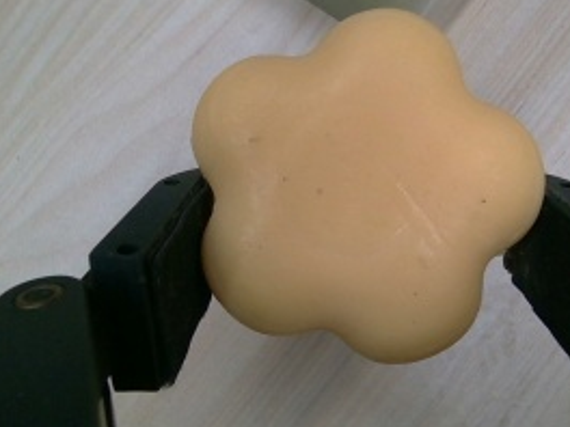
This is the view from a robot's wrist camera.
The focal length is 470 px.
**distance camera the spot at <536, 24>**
Around 16.1cm.

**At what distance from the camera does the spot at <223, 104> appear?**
Around 8.3cm.

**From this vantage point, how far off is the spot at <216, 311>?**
Around 16.7cm.

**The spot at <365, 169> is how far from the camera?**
Around 7.6cm.

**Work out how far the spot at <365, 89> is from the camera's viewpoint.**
Around 7.7cm.

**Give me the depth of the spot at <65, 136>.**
Around 17.8cm.

